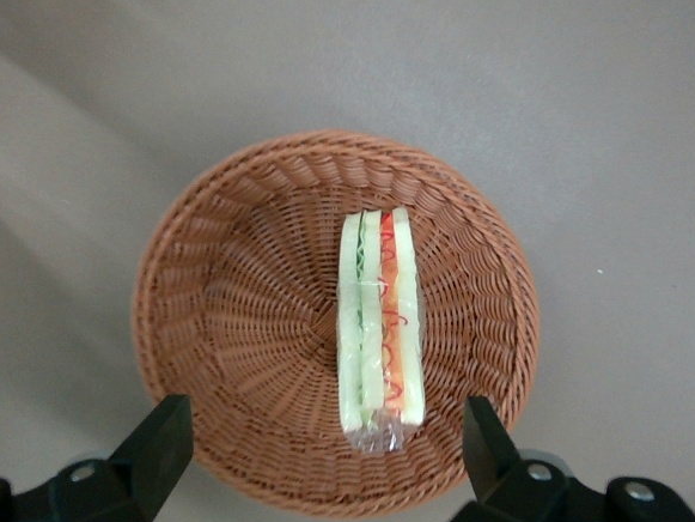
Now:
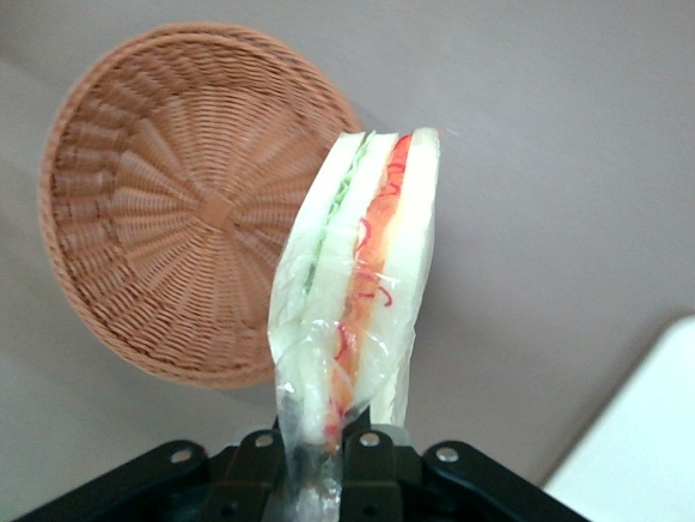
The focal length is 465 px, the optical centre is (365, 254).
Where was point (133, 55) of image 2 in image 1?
[276, 158]
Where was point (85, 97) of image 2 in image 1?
[208, 195]
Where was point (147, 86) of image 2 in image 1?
[276, 183]
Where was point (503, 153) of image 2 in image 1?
[646, 298]
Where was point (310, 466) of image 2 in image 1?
moved
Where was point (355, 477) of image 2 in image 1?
on the gripper
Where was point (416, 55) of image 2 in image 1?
[577, 186]
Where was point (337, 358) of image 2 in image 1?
moved
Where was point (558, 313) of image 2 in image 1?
[667, 455]
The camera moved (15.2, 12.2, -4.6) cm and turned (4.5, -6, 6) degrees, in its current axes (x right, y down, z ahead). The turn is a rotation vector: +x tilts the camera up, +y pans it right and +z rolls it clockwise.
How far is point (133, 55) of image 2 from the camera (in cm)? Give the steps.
Same point in image 1: (276, 158)
Lens distortion: small
Corrected for the turn = (276, 158) rotated by (-4.5, 6, -6) degrees = (319, 204)
Disparity in x = 319 - 133 = 186 px
Pixels from centre = 319 - 365 = -46 px
Depth = (focal length * move right - pixels from centre * move ahead) / disparity = (465 * 15.2 - (-46) * (-4.6)) / 186 = (7068 - 211.6) / 186 = 6856.4 / 186 = 36.9 cm
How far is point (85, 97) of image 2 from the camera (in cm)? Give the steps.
Same point in image 1: (208, 195)
Lens distortion: small
Corrected for the turn = (208, 195) rotated by (-4.5, 6, -6) degrees = (258, 247)
Disparity in x = 258 - 85 = 173 px
Pixels from centre = 258 - 365 = -107 px
Depth = (focal length * move right - pixels from centre * move ahead) / disparity = (465 * 15.2 - (-107) * (-4.6)) / 173 = (7068 - 492.2) / 173 = 6575.8 / 173 = 38.0 cm
